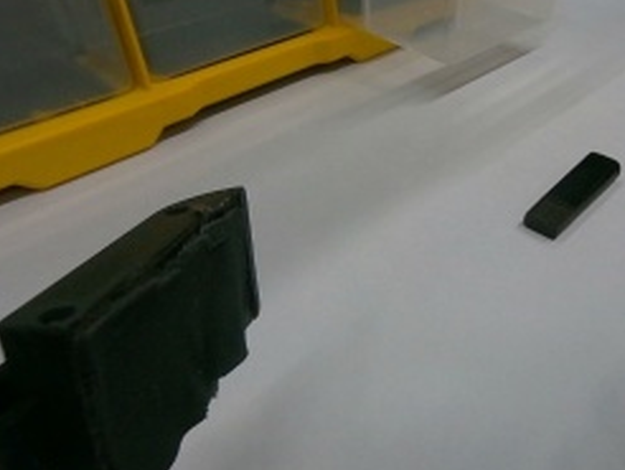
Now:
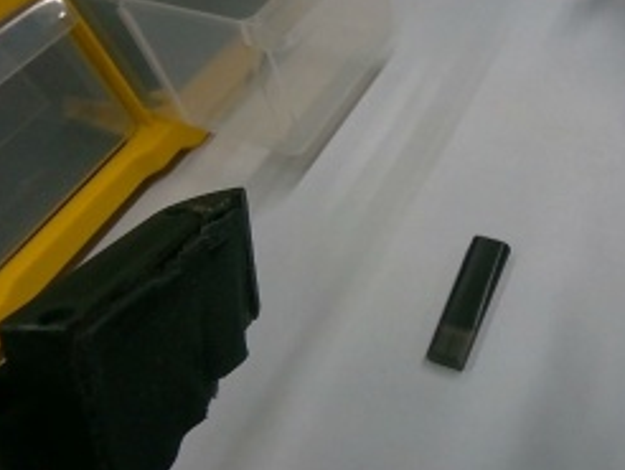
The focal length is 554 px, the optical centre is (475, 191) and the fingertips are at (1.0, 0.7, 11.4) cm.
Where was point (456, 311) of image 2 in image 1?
[561, 193]
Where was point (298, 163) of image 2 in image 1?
[441, 87]
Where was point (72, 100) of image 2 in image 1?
out of view
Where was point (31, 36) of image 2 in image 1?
out of view
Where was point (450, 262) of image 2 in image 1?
[562, 167]
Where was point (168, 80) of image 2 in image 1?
out of view
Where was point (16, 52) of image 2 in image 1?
out of view
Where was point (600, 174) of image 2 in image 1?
out of view
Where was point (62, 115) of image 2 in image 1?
[268, 8]
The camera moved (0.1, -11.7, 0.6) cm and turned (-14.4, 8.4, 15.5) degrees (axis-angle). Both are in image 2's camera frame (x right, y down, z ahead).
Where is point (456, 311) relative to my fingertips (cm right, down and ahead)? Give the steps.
Same point in image 1: (561, 193)
Lens distortion: small
Corrected for the turn = (561, 193) rotated by (14.4, -8.4, -15.5) degrees = (459, 40)
Disparity in y = 40 - 311 = -271 px
Pixels from centre = 40 - 191 = -151 px
Depth = (focal length * move down - pixels from centre * move ahead) / disparity = (554 * (-11.7) - (-151) * 0.6) / (-271) = (-6481.8 - (-90.6)) / (-271) = -6391.2 / (-271) = 23.6 cm
Right of the camera = (x - centre x) * depth / focal length = (456 - 475) * 23.6 / 554 = -0.8 cm
Down from the camera = (y - centre y) * depth / focal length = (311 - 191) * 23.6 / 554 = 5.1 cm
Offset = (right, down, depth) - fingertips = (-0.8, 5.1, 23.6) - (1.0, 0.7, 11.4) = (-1.8, 4.4, 12.2) cm
Is that point where the fingertips would close? no
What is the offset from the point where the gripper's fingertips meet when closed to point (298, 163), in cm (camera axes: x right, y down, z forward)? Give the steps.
Same point in image 1: (441, 87)
Lens distortion: small
Corrected for the turn = (441, 87) rotated by (14.4, -8.4, -15.5) degrees = (302, -44)
Disparity in y = -44 - 163 = -207 px
Pixels from centre = -44 - 191 = -235 px
Depth = (focal length * move down - pixels from centre * move ahead) / disparity = (554 * (-11.7) - (-235) * 0.6) / (-207) = (-6481.8 - (-141)) / (-207) = -6340.8 / (-207) = 30.6 cm
Right of the camera = (x - centre x) * depth / focal length = (298 - 475) * 30.6 / 554 = -9.8 cm
Down from the camera = (y - centre y) * depth / focal length = (163 - 191) * 30.6 / 554 = -1.5 cm
Offset = (right, down, depth) - fingertips = (-9.8, -1.5, 30.6) - (1.0, 0.7, 11.4) = (-10.8, -2.2, 19.2) cm
Is that point where the fingertips would close? no
